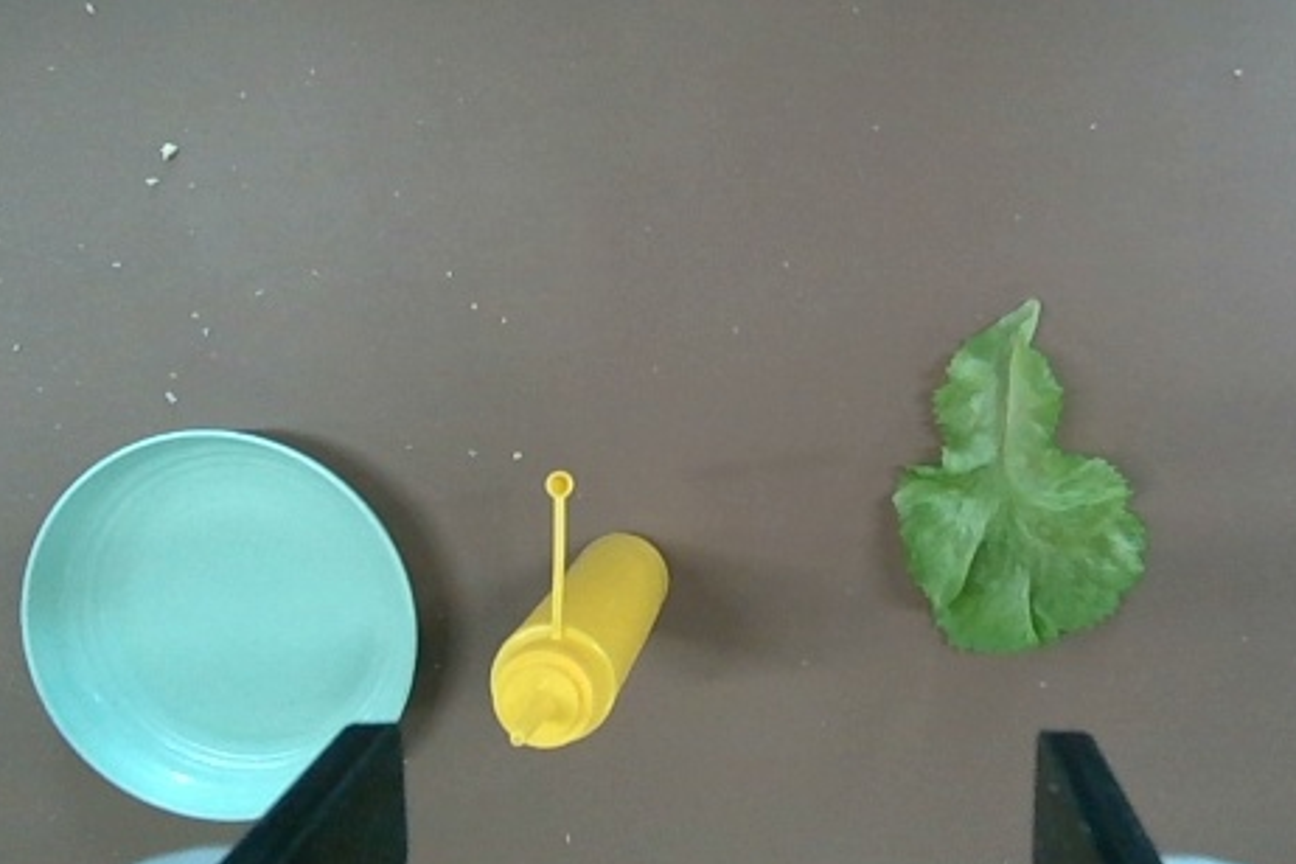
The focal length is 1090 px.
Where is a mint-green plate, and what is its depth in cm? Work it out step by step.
Position in the image: (217, 596)
Opposite edges: (56, 725), (365, 506)
Apparent span = sqrt((365 - 56)^2 + (725 - 506)^2) = 379 px
Real span ≈ 19.3 cm
Distance from the camera = focal length * real span / apparent span = 1090 * 19.3 / 379 = 55.5 cm
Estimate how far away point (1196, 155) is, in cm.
51.8
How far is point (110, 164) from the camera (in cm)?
53.3
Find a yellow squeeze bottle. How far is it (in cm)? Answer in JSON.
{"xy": [559, 671], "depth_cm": 39.4}
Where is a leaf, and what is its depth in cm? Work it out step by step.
Position in the image: (1022, 531)
Opposite edges: (945, 379), (1070, 633)
Apparent span = sqrt((1070 - 945)^2 + (633 - 379)^2) = 283 px
Real span ≈ 14.1 cm
Distance from the camera = focal length * real span / apparent span = 1090 * 14.1 / 283 = 54.3 cm
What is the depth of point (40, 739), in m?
0.565
